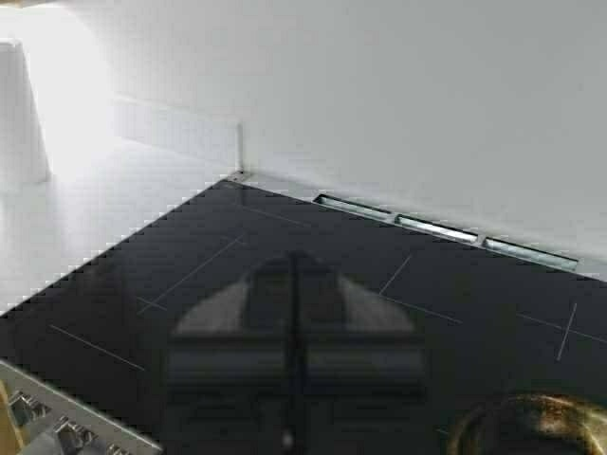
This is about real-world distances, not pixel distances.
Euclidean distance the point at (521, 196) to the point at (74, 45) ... 79 cm
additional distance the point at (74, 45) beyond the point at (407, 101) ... 24 cm
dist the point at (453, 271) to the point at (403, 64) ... 28 cm
